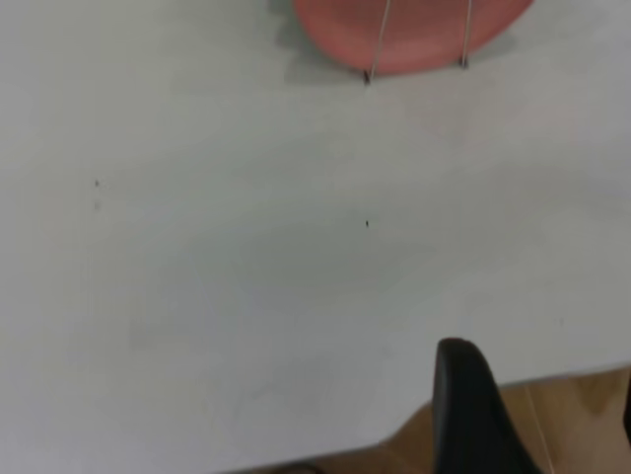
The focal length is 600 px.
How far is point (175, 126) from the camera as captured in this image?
0.501 m

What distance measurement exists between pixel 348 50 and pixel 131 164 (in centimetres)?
19.8

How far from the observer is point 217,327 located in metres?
0.432

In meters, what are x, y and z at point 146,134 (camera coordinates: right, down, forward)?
(-0.144, -0.090, 0.499)

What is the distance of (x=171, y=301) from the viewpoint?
1.446ft

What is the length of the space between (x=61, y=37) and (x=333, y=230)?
30.7 centimetres

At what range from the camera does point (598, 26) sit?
0.524 m

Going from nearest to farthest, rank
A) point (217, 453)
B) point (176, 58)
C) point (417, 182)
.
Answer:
point (217, 453) < point (417, 182) < point (176, 58)

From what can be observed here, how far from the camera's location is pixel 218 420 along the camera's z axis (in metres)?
0.406

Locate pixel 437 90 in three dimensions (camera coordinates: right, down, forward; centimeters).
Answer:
(9.6, -12.8, 50.4)

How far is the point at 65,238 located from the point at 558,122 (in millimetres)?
396

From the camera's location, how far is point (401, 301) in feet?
1.422

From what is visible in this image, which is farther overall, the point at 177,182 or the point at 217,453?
the point at 177,182

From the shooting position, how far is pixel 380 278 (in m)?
0.441

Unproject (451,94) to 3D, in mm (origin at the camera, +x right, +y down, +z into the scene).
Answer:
(107, -124, 502)

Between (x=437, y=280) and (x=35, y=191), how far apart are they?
321 millimetres

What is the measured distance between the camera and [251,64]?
1.717ft

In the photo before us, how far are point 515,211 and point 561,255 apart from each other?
4.6cm

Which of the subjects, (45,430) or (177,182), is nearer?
(45,430)

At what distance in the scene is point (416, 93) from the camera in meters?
0.504

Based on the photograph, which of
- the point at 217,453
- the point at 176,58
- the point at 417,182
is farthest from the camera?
the point at 176,58

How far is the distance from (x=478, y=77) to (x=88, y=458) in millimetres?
413

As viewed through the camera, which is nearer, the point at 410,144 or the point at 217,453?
the point at 217,453
